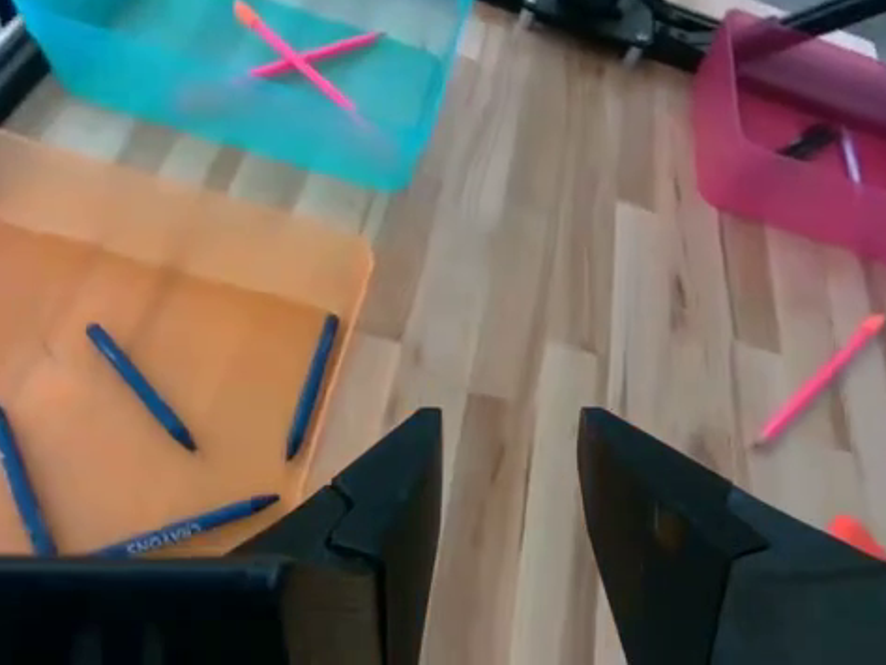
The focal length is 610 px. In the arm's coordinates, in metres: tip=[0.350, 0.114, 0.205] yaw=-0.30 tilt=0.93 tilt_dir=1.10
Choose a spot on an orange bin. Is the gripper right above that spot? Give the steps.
Orange bin: pixel (30, 242)
Spot straight below the gripper: (388, 613)
Offset right in the picture ≈ -0.217 m
Offset up in the picture ≈ 0.184 m
Picture right, in the arm's axes = (cos(yaw), sin(yaw)) = (cos(-0.30), sin(-0.30)) = (0.955, -0.296)
Picture up, in the arm's axes = (-sin(yaw), cos(yaw)) = (0.296, 0.955)
Move = offset right * picture right + offset up * picture up = -0.217 * (0.955, -0.296) + 0.184 * (0.296, 0.955) = (-0.153, 0.240) m
Target = tip + move = (0.350, 0.114) + (-0.153, 0.240) = (0.197, 0.354) m
Distance to move = sqrt((-0.153)^2 + 0.240^2) = 0.285 m
Lined up (within 0.02 m)? 0.285 >= 0.02, so no
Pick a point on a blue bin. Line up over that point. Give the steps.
Blue bin: pixel (150, 49)
Spot straight below the gripper: (388, 613)
Offset right in the picture ≈ -0.169 m
Offset up in the picture ≈ 0.288 m
Picture right, in the arm's axes = (cos(yaw), sin(yaw)) = (cos(-0.30), sin(-0.30)) = (0.955, -0.296)
Picture up, in the arm's axes = (-sin(yaw), cos(yaw)) = (0.296, 0.955)
Move = offset right * picture right + offset up * picture up = -0.169 * (0.955, -0.296) + 0.288 * (0.296, 0.955) = (-0.076, 0.325) m
Target = tip + move = (0.350, 0.114) + (-0.076, 0.325) = (0.274, 0.439) m
Distance to move = sqrt((-0.076)^2 + 0.325^2) = 0.334 m
Already lined up (within 0.02 m)? 0.334 >= 0.02, so no
